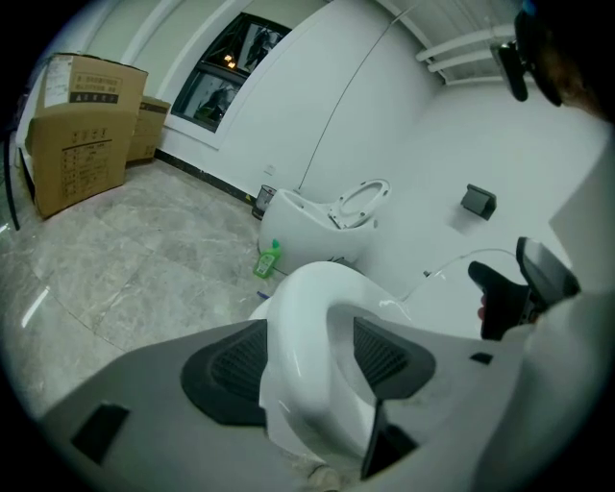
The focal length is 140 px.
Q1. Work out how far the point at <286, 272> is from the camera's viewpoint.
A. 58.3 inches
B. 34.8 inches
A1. B

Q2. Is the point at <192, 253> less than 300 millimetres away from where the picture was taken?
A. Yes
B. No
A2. B

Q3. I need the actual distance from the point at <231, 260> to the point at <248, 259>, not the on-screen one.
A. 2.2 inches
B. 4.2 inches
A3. B

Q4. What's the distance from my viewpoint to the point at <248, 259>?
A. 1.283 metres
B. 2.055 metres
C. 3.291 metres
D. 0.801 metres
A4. D

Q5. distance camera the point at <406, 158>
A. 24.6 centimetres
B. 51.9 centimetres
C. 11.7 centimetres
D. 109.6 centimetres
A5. D

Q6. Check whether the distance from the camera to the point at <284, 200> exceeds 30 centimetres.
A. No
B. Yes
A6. B

